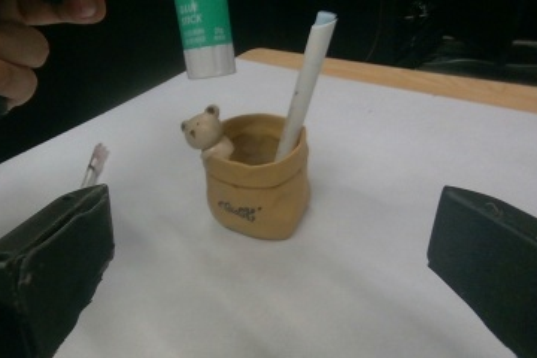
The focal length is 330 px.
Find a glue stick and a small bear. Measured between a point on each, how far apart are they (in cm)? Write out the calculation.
Glue stick: at (214, 60), depth ≈ 15.2 cm
Small bear: at (203, 130), depth ≈ 21.5 cm
Gap in the image plane ≈ 2.6 cm
Depth gap = 21.5 − 15.2 = 6.3 cm
Total distance = √(gap in the image plane² + depth gap²) = √(2.6² + 6.3²) = 6.8 cm
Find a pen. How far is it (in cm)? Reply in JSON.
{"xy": [316, 46], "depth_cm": 19.2}
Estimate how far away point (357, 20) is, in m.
1.359
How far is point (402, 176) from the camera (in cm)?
28.1
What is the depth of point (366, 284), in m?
0.213
